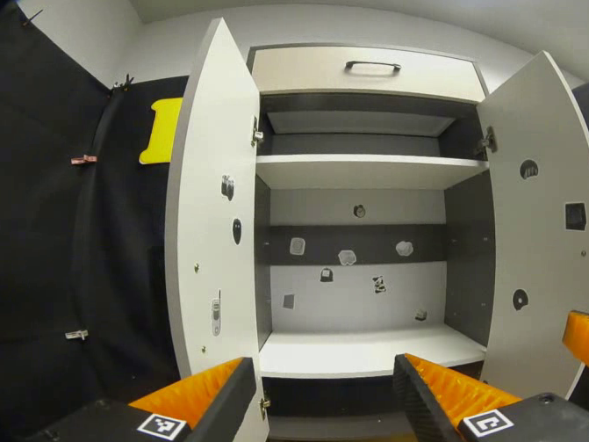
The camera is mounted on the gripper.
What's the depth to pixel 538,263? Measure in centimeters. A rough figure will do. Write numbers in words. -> thirty-one centimetres
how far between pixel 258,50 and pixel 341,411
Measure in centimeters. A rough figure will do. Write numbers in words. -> one hundred centimetres
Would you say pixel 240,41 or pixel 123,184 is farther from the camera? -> pixel 240,41
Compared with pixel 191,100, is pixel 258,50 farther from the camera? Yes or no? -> yes
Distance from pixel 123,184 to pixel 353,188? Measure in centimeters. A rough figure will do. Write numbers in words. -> eighty-two centimetres
